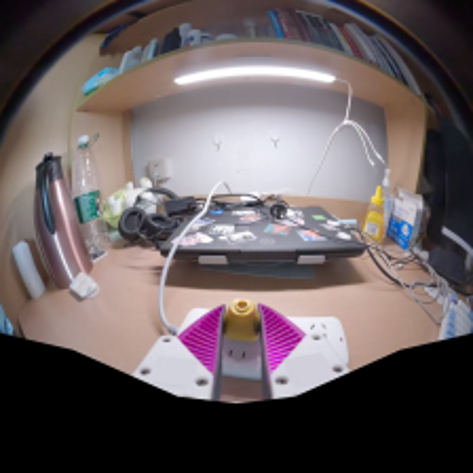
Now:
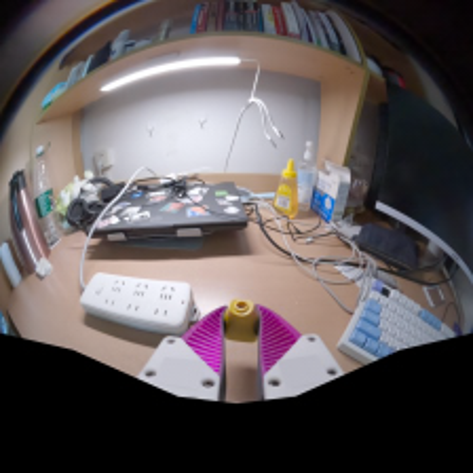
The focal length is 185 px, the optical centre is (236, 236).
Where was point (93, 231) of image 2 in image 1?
[176, 249]
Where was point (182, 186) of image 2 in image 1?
[283, 206]
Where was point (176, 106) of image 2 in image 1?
[246, 120]
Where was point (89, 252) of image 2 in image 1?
[159, 275]
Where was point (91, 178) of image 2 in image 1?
[150, 187]
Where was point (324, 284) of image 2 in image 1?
[421, 304]
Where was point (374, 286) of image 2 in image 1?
[451, 298]
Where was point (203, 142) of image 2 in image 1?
[277, 162]
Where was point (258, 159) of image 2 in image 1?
[330, 184]
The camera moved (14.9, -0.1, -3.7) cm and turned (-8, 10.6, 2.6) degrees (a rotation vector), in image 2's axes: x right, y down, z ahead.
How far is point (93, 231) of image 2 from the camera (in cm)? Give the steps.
Match in image 1: (176, 249)
Lens distortion: too large to triangulate
Depth ≈ 29.8 cm
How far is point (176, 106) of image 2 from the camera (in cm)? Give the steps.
Match in image 1: (246, 120)
Lens distortion: too large to triangulate
Depth ≈ 56.1 cm
